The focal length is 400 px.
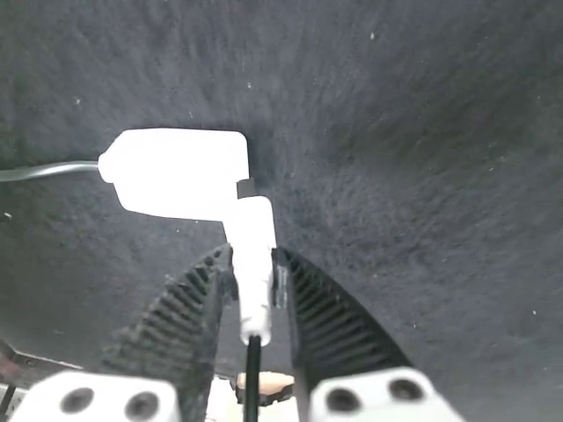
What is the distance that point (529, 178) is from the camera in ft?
0.50

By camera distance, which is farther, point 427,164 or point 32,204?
point 32,204

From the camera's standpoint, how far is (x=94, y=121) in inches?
6.07

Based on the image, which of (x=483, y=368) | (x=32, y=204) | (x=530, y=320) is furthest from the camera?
(x=483, y=368)

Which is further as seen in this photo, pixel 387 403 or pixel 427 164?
pixel 427 164

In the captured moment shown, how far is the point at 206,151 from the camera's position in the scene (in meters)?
0.14

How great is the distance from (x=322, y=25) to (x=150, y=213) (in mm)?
97

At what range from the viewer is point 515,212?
0.16 m

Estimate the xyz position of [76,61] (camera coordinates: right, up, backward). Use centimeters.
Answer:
(-6.9, 5.0, -13.9)

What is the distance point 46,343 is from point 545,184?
0.29 metres

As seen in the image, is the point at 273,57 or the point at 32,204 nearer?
the point at 273,57

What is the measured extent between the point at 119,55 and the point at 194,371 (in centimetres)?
10.7

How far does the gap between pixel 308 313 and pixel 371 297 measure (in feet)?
0.37

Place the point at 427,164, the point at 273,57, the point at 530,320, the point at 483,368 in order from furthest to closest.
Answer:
the point at 483,368, the point at 530,320, the point at 427,164, the point at 273,57

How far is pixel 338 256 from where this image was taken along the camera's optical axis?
18.8 centimetres

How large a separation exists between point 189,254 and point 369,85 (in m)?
0.11

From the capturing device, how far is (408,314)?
211mm

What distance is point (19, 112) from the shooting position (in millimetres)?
154

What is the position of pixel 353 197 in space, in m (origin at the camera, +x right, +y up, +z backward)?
(0.032, 0.003, -0.166)

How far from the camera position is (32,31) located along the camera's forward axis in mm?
133

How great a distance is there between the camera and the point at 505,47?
0.411ft

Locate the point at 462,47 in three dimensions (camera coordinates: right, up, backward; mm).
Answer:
(59, 50, -126)
